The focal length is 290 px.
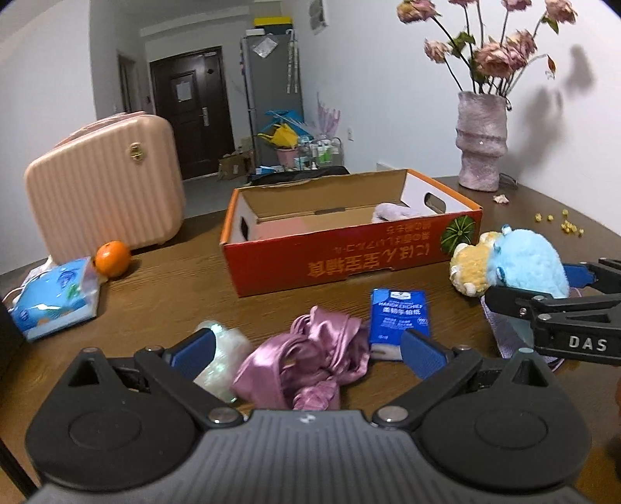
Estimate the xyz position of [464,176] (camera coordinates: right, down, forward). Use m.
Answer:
(0.387, -0.208, 0.629)

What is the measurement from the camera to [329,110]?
2.092 meters

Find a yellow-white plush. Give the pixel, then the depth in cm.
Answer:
(469, 267), 27.1 cm

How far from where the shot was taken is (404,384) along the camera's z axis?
8.40 inches

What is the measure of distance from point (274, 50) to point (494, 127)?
274.2cm

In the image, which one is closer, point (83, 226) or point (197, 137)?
point (83, 226)

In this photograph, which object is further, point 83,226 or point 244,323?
point 83,226

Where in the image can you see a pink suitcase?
[104,194]

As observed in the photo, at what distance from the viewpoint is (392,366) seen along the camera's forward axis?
0.756 feet

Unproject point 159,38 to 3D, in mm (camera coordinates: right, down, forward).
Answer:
(-2327, -3453, 3071)

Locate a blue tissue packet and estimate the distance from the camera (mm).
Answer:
(399,318), 247 mm

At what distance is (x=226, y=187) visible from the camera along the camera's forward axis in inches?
145.37

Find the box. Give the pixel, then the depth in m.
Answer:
[349,248], 0.323 m

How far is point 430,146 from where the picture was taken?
108.8 centimetres

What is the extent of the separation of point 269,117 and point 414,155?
1991 millimetres

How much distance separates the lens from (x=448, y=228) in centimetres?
33.3

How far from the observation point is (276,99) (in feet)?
8.768

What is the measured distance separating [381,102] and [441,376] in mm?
1584

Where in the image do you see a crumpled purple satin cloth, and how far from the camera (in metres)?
(311, 360), 0.187 metres

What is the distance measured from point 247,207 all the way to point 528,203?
0.624m

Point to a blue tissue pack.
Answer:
(54, 298)

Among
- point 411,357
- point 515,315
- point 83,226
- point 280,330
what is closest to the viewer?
point 411,357

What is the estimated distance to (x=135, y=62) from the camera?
274.7 cm
